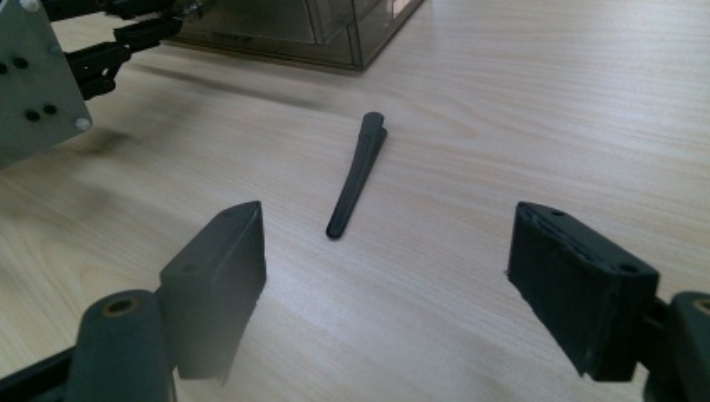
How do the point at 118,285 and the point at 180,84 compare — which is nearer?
the point at 118,285

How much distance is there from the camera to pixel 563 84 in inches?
8.53

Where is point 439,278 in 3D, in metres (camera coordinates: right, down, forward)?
(0.036, 0.033, 0.155)

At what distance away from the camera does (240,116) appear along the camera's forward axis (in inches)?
9.87

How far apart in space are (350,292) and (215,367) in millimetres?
90

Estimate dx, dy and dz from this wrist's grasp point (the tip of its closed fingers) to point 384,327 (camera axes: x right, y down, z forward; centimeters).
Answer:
(0.3, 4.4, 3.3)

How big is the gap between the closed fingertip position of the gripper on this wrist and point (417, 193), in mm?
77

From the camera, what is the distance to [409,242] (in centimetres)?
16.8

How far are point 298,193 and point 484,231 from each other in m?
0.097

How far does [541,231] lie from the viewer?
8.0cm

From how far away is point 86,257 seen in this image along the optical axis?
19.3 centimetres

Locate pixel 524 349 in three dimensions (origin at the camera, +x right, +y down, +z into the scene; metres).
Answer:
(0.062, 0.054, 0.132)

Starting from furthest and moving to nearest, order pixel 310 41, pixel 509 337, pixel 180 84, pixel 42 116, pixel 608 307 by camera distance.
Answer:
pixel 180 84, pixel 310 41, pixel 42 116, pixel 509 337, pixel 608 307

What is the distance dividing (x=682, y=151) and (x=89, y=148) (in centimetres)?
35.6

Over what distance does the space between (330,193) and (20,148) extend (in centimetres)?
14.4

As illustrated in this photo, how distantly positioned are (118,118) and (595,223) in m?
0.318

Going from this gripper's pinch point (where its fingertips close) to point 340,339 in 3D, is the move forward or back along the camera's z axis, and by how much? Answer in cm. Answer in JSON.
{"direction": "forward", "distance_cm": 3.3}

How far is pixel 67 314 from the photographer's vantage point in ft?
0.566

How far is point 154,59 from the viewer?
326mm

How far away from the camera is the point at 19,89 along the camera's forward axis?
15.7 centimetres

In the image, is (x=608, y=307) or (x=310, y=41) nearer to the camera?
(x=608, y=307)

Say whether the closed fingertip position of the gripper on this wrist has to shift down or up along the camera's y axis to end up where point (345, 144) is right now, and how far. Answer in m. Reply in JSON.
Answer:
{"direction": "up", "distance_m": 0.039}

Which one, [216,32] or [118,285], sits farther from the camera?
[216,32]

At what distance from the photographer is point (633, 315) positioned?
64mm

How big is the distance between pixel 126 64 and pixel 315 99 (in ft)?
0.678

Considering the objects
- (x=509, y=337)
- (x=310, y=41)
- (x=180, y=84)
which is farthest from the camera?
(x=180, y=84)

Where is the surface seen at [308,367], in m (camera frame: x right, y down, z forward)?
(-0.018, 0.065, 0.141)
